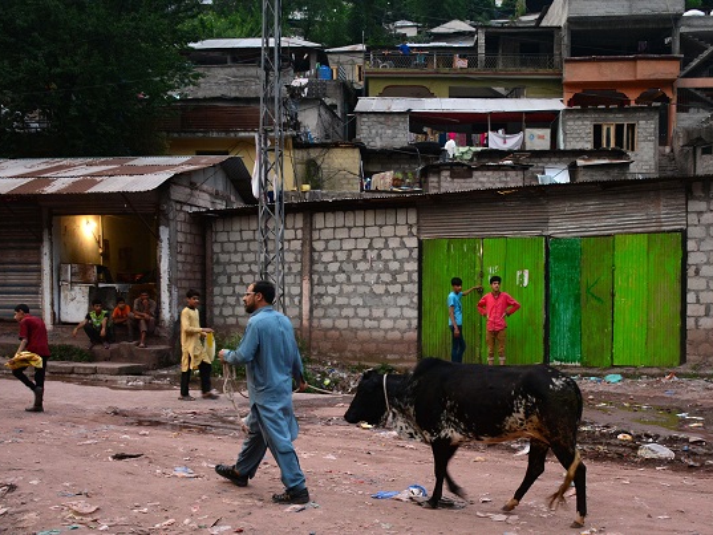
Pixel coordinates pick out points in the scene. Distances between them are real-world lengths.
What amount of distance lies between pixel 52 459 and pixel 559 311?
988 cm

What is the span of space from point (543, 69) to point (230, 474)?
3578 centimetres

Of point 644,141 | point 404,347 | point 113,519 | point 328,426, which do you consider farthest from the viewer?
point 644,141

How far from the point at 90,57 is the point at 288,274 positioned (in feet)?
40.4

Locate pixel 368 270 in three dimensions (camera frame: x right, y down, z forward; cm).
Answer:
(24, 5, 1582)

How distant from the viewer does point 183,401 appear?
11.7 meters

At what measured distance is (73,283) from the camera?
56.9 feet

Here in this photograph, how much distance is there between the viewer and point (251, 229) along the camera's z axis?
55.7 ft

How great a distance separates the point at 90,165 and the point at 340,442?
11.7 metres

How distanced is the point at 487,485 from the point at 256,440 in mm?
2172

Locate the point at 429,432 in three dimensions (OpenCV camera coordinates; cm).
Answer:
(57, 129, 621)

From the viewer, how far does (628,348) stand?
14.0 m

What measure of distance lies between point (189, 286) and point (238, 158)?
397 cm

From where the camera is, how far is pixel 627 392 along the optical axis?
12.5m

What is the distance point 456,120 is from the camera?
3416cm

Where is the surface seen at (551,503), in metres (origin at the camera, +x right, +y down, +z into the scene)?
(1.48, 1.79, 6.01)

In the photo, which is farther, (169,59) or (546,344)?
(169,59)

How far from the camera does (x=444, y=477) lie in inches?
242

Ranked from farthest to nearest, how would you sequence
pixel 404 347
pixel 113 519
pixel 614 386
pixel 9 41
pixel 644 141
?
1. pixel 644 141
2. pixel 9 41
3. pixel 404 347
4. pixel 614 386
5. pixel 113 519

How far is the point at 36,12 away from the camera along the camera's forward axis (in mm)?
23995

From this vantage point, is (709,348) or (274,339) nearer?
(274,339)

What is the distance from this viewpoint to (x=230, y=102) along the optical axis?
31.2 metres

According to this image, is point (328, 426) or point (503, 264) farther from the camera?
point (503, 264)
